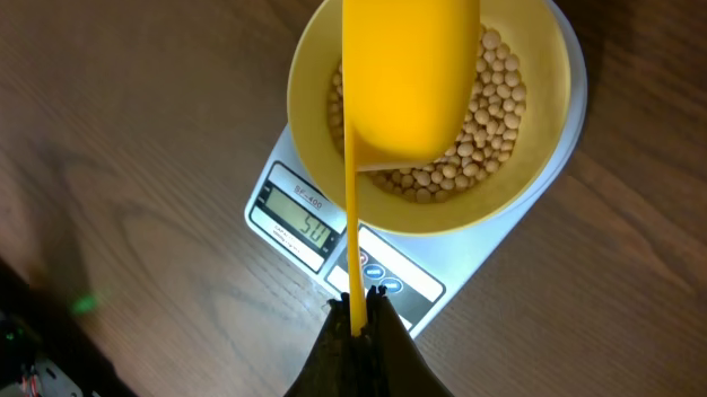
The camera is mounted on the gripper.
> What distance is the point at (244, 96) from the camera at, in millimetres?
275
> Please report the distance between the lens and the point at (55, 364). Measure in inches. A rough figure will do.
14
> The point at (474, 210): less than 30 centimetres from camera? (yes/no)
yes
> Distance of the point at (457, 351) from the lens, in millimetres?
254
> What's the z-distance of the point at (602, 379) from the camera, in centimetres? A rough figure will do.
23
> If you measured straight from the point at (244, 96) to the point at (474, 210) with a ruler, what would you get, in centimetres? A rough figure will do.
19
